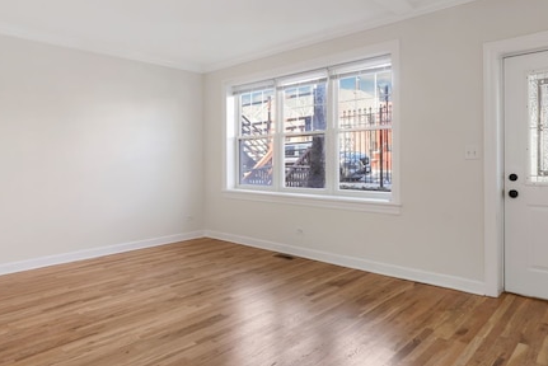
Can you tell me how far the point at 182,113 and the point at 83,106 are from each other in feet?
4.89

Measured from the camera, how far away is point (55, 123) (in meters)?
4.39

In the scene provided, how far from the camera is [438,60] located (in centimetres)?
371

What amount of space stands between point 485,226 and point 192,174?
13.0 feet

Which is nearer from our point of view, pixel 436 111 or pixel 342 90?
pixel 436 111

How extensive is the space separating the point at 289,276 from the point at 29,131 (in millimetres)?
3292

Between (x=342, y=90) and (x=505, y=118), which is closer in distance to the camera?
(x=505, y=118)

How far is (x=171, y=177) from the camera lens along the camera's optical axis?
5.65m

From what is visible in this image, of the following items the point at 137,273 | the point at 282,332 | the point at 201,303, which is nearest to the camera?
the point at 282,332

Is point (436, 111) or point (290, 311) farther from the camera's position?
point (436, 111)

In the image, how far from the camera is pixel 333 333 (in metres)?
2.80

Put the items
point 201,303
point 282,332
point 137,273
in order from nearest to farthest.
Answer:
point 282,332 < point 201,303 < point 137,273

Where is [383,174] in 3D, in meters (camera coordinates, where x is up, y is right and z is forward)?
(0.10, 1.19, 4.32)

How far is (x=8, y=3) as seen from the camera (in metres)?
3.37

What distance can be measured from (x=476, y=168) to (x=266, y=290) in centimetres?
218

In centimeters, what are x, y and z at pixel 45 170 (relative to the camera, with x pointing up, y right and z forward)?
(14, -266, 435)

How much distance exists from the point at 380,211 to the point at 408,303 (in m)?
1.05

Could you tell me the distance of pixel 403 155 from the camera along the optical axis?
4.00 meters

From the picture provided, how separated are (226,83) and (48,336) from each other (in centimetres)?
403

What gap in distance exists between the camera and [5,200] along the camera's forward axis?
13.3 ft

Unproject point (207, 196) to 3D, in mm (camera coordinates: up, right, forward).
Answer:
(-198, -1051, 6080)

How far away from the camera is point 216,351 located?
252 centimetres

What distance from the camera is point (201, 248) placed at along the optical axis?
17.5ft
